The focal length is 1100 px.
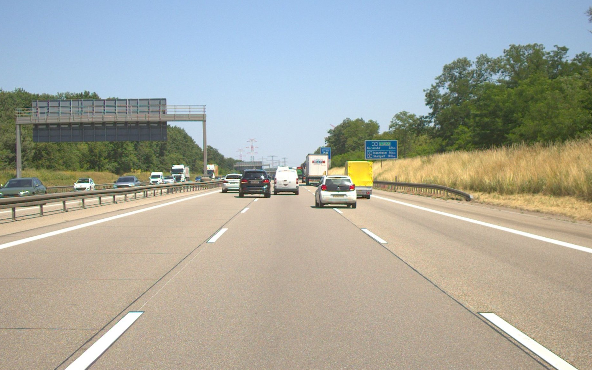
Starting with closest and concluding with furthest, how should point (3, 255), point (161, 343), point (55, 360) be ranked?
point (55, 360), point (161, 343), point (3, 255)

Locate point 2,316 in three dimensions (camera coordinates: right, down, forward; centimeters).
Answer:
(-299, 133, 1113)

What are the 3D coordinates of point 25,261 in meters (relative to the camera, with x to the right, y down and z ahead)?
(-4.40, 1.24, 17.77)

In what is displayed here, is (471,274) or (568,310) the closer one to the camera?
(568,310)

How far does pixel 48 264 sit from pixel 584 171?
32524 mm

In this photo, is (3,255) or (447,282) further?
(3,255)

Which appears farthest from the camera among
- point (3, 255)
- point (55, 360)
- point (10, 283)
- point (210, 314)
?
point (3, 255)

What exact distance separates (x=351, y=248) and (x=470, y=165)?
58.9 m

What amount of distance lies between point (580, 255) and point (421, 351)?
11464 millimetres

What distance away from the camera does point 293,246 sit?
21805mm

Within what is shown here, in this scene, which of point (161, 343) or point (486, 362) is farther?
point (161, 343)

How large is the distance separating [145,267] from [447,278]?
184 inches

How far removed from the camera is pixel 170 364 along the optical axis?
8543 millimetres

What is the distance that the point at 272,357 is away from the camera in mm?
8866

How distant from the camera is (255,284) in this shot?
1469 centimetres

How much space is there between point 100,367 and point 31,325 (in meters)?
2.47

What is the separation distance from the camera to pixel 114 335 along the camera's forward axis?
1032 centimetres

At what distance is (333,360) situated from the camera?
8.70 metres

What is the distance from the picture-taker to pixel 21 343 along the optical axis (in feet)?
31.4

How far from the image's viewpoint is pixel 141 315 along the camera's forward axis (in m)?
11.4

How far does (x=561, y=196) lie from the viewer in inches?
1835

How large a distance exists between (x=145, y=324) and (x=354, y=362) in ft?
9.56

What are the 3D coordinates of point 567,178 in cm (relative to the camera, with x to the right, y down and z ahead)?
(1195, -28, 4820)
